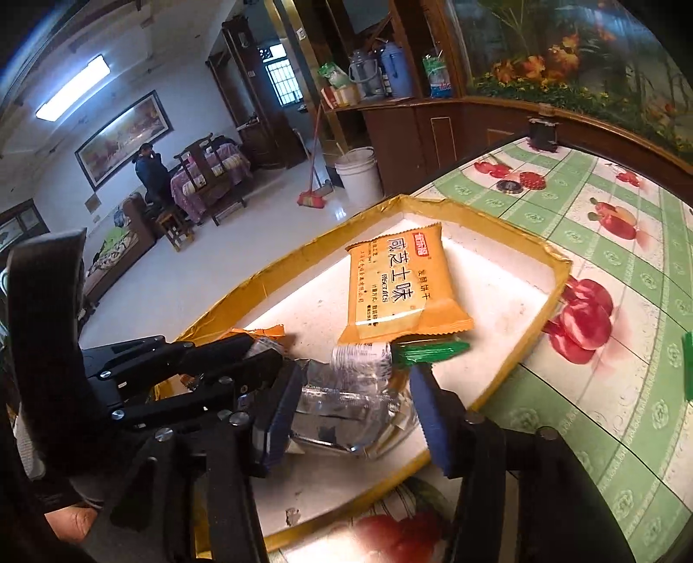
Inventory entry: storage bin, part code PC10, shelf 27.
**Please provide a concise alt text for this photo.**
A black gripper reaches into a yellow-rimmed tray of packaged snacks in a living space.

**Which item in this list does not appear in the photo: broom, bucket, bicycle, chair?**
Bicycle

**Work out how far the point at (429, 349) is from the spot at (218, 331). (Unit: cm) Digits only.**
18.0

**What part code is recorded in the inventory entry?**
The recorded part code is PC10.

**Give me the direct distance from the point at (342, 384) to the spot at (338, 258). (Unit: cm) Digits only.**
14.0

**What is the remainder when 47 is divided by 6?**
The remainder is 5

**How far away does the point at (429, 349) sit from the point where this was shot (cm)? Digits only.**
15.8

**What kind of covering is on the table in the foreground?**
A green and white fruit-patterned tablecloth

